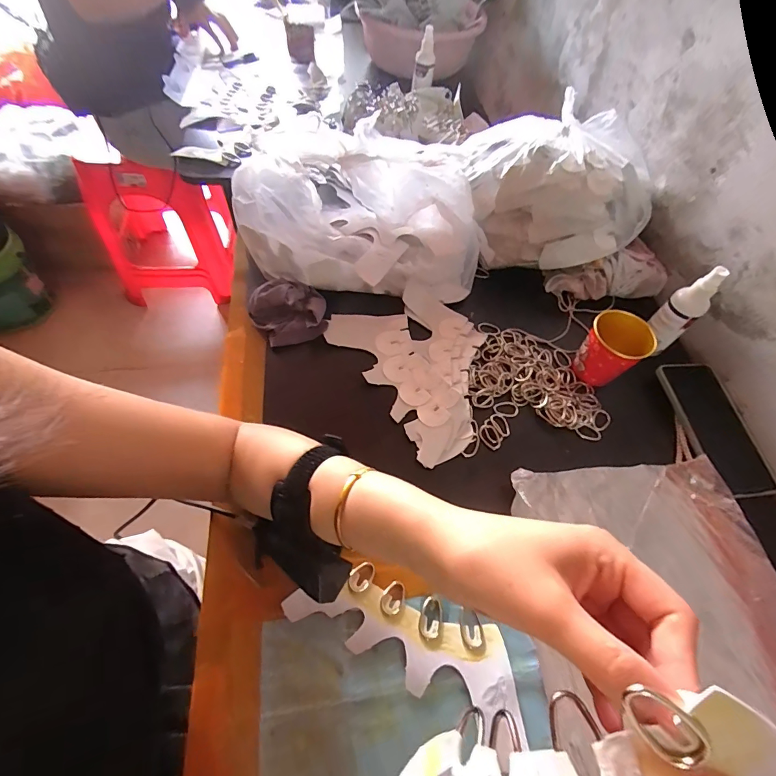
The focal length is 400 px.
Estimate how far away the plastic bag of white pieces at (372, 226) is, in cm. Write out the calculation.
Edges: (232, 200), (482, 232)
Physical size ≈ 33.3 cm
Size in the image = √((482 − 232)² + (232 − 200)²) = 252 px
Distance = focal length × physical size / size in the image = 400 × 33.3 / 252 = 52.9 cm
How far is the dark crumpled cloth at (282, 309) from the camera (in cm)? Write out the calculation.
Edges: (247, 309), (326, 309)
Physical size ≈ 9.9 cm
Size in the image = 326 − 247 = 79 px
Distance = focal length × physical size / size in the image = 400 × 9.9 / 79 = 50.1 cm
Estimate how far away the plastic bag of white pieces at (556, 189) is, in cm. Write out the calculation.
Edges: (473, 203), (646, 165)
Physical size ≈ 24.5 cm
Size in the image = √((646 − 473)² + (203 − 165)²) = 177 px
Distance = focal length × physical size / size in the image = 400 × 24.5 / 177 = 55.4 cm
